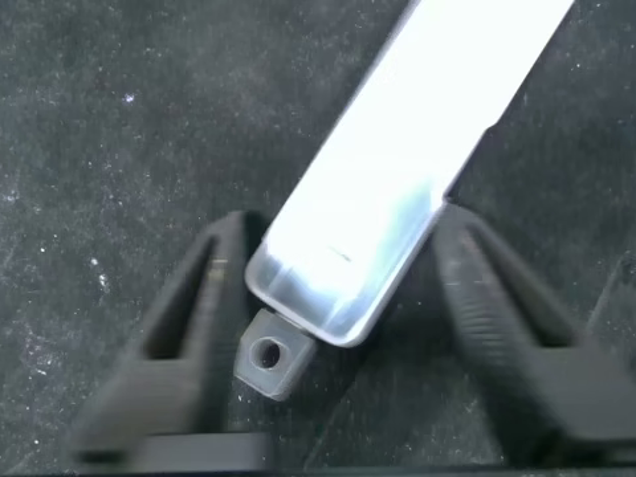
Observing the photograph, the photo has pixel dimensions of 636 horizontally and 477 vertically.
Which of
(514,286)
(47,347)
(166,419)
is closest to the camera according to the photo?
(166,419)

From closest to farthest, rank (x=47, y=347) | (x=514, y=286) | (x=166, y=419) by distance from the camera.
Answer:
(x=166, y=419) → (x=514, y=286) → (x=47, y=347)

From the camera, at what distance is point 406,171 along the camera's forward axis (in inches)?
4.02

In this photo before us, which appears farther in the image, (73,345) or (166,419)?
(73,345)

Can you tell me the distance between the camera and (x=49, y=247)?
0.399 ft

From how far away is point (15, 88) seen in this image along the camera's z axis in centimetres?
12.2

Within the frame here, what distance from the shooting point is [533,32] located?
106 mm

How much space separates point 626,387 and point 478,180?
7.4 centimetres

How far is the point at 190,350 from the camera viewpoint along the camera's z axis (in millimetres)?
75

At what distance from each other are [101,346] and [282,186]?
7.0 centimetres

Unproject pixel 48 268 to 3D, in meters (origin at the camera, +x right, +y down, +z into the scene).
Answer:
(-0.079, 0.009, 0.122)

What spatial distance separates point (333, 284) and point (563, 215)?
78 mm

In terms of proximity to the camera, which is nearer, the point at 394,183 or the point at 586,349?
the point at 586,349

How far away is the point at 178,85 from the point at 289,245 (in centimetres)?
6.3

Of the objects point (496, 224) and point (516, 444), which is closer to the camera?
point (516, 444)

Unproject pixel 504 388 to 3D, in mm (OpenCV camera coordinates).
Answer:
(33, 26, 76)

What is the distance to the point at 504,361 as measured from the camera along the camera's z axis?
7.5cm

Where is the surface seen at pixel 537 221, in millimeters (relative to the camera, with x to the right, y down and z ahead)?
(66, -5, 130)

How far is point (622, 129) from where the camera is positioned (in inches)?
5.22

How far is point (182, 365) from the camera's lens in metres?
0.072

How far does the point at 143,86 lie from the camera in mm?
125

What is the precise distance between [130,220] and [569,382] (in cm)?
11.3

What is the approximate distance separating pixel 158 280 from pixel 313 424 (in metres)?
0.062
